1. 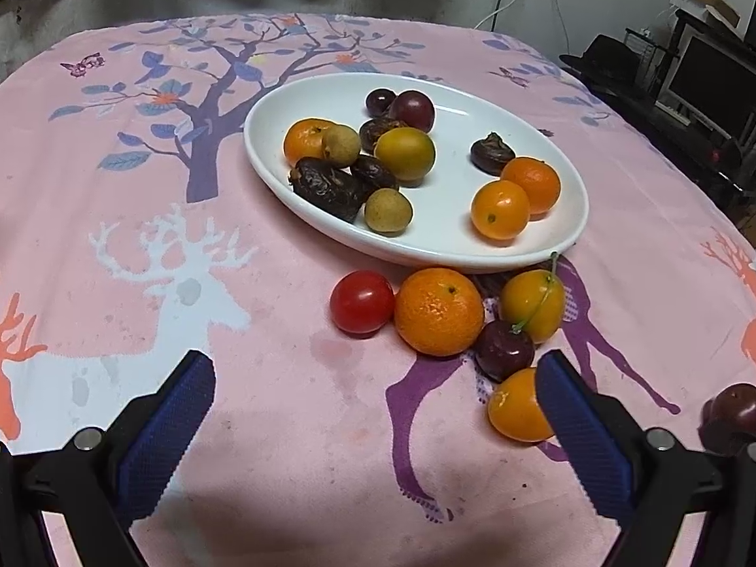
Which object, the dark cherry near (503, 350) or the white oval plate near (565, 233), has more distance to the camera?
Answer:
The white oval plate
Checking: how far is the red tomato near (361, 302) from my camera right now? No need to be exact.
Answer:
Approx. 0.18 m
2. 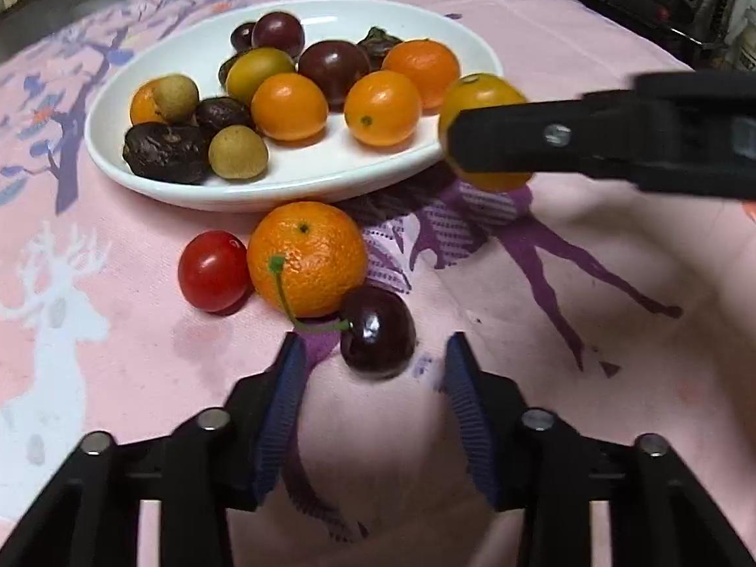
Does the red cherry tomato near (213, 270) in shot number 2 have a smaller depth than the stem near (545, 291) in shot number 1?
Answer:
Yes
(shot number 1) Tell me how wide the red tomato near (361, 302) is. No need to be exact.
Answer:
Approx. 0.03 m
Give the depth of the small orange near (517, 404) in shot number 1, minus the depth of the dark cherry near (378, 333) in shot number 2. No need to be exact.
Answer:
0.02 m
